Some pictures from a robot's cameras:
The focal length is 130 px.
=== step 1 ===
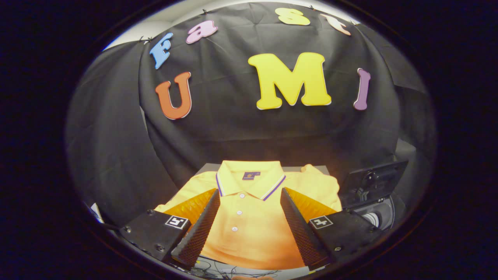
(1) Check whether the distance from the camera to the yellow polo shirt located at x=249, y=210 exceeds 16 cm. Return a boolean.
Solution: True
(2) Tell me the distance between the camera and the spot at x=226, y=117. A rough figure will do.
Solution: 63 cm
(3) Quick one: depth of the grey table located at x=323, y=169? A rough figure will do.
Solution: 30 cm
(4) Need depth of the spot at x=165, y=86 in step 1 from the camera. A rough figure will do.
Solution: 59 cm
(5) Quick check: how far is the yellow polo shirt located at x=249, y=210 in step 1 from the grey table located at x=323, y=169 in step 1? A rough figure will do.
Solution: 24 cm
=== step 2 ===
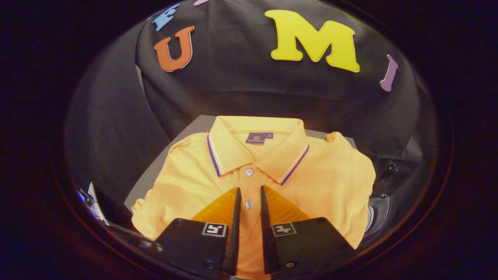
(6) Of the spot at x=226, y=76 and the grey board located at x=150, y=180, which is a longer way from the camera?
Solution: The spot at x=226, y=76
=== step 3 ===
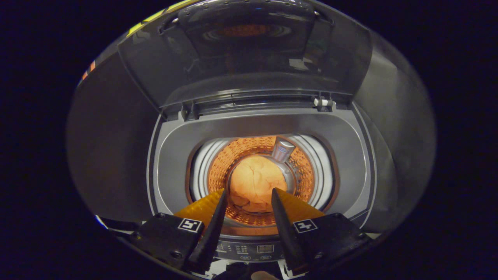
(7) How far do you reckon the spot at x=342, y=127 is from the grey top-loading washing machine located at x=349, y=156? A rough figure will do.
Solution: 6 cm
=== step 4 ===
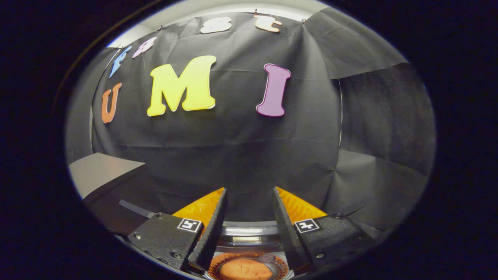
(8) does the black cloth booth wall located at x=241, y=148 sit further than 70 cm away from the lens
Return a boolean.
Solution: False
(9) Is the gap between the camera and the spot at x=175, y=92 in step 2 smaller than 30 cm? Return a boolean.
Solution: False
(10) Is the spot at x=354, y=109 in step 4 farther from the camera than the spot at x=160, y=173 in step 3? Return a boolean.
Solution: True
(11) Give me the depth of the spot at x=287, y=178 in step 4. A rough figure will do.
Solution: 62 cm
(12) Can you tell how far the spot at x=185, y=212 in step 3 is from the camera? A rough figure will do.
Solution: 8 cm
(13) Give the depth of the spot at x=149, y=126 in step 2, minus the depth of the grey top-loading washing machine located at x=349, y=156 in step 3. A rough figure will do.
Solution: 49 cm
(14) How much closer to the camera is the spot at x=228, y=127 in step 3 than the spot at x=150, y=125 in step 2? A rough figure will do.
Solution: 46 cm
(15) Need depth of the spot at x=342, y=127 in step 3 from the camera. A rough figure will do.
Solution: 17 cm
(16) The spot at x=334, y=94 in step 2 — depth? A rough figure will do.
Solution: 43 cm
